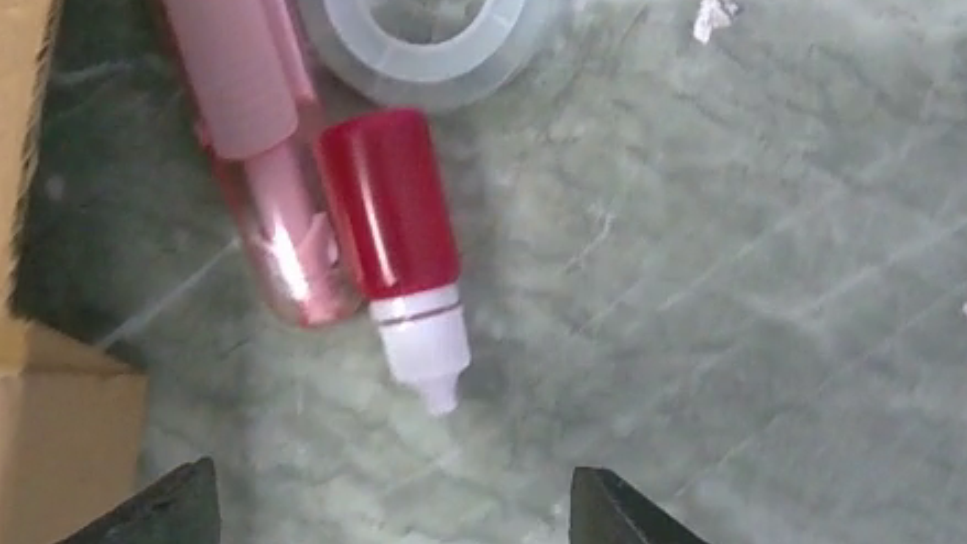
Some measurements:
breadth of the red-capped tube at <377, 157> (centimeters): 2.0
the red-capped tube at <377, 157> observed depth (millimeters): 179
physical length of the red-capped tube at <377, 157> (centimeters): 5.9
